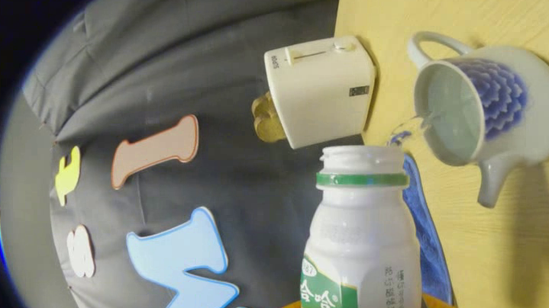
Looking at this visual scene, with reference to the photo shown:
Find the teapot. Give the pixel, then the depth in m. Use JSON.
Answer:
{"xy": [489, 110], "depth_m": 0.083}

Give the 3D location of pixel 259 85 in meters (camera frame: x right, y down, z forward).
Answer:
(-0.050, -0.204, 0.622)

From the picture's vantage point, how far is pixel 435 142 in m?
0.142

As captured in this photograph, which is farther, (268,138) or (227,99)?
(227,99)

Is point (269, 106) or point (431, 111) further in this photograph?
point (269, 106)

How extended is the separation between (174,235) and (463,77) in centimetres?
58.3

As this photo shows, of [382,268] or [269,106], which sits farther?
[269,106]

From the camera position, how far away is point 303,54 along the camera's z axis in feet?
1.363

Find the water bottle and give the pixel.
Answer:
[362, 274]

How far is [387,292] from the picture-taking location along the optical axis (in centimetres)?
6.9

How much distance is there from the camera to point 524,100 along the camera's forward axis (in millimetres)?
75

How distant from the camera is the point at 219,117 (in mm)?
603

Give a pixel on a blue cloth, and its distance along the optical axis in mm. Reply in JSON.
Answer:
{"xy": [427, 236], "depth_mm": 268}

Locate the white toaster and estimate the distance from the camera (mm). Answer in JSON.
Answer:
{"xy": [318, 90], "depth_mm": 407}

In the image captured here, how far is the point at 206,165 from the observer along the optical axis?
55.7cm

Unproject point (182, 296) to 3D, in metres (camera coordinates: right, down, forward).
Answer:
(-0.247, 0.343, 0.445)

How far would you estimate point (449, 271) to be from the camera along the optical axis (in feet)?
0.813

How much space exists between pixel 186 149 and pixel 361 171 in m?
0.566

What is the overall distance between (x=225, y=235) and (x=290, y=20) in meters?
0.719

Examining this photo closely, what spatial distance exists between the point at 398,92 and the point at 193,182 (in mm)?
472

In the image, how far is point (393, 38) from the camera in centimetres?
30.3
